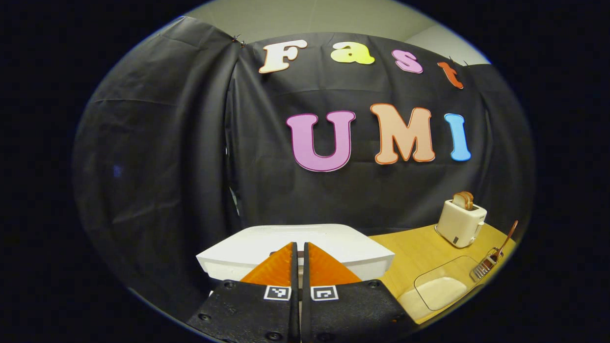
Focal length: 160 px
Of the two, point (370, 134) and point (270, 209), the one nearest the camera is point (370, 134).
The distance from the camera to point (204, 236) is 0.499 metres.
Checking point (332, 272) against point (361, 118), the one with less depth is point (332, 272).
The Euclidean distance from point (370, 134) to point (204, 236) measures 0.844 metres.
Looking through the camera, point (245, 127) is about 0.664 metres away.
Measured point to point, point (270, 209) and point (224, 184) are 0.253 metres apart.
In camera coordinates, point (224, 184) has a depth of 0.634 metres.
